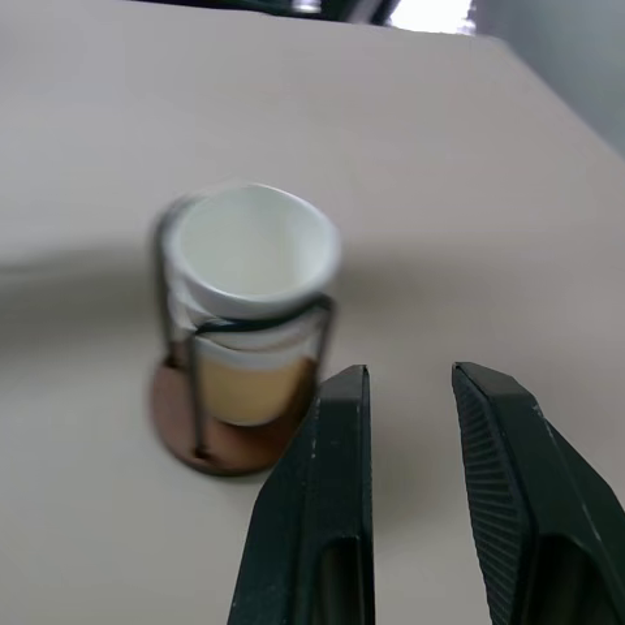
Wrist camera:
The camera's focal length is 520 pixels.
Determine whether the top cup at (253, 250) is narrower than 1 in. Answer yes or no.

No

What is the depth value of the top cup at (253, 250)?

Roughly 21.9 cm.

